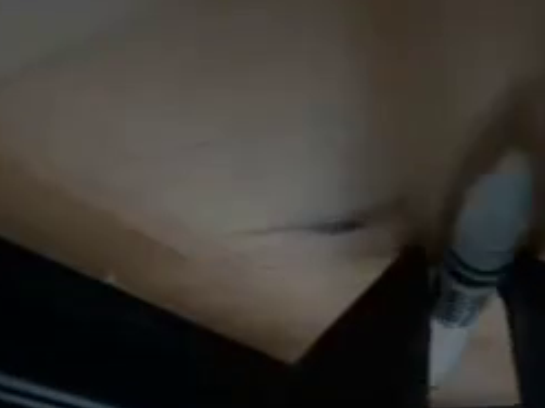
1. distance from camera to the point at (89,49)?
Maybe 7.1 centimeters.
2. Estimate depth: the pale crayon at (477,248).
It's 9.6 centimeters away.
3. Please report the distance between the lens and the point at (310,340).
The point at (310,340) sits about 15.8 centimeters away.
4. Estimate how far from the lens the point at (486,146) is.
Looks like 7.4 centimeters.
5. What's the distance to the point at (400,109) from the camera position?
Its depth is about 7.1 centimeters.
6. Estimate depth: the point at (171,113).
The camera is 8.0 centimeters from the point at (171,113).
7. Checking: how far is the point at (351,184) from my camera right now?
The point at (351,184) sits about 8.8 centimeters away.
